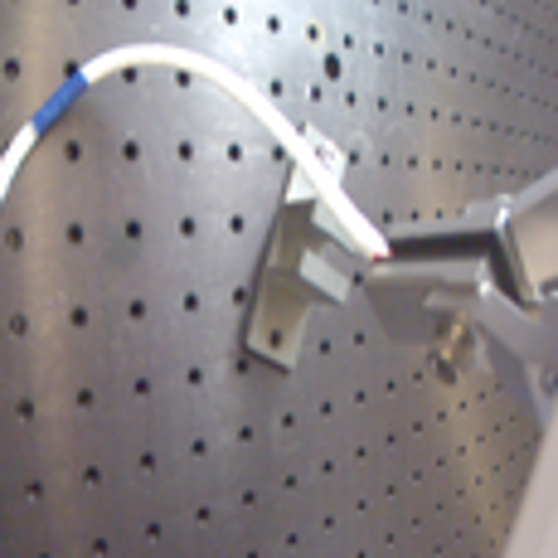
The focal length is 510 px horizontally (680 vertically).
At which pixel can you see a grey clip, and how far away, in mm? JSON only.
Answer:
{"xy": [303, 274], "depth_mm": 218}

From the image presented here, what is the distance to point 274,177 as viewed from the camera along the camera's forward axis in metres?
0.242

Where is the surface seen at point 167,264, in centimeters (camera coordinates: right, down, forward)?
(-4.7, -0.5, 21.2)

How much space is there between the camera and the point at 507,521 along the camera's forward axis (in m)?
0.385

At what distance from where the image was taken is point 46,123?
0.174 meters

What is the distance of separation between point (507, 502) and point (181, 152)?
33.6cm

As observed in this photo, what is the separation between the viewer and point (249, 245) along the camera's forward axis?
0.235 meters

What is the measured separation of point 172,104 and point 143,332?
74mm

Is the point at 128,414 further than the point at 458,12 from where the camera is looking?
No

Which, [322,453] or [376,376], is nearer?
[322,453]

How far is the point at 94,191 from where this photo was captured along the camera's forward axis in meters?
0.193

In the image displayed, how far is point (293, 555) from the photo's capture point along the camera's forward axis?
25.4cm

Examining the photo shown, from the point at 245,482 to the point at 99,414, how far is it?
0.076 meters

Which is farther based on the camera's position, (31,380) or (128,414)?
(128,414)

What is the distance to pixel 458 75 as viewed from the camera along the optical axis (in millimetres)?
328

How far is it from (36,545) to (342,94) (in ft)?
0.725

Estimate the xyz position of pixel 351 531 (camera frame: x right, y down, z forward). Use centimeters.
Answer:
(4.2, 10.9, 27.8)

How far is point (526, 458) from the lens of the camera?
0.399m

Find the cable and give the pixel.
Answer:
(201, 65)
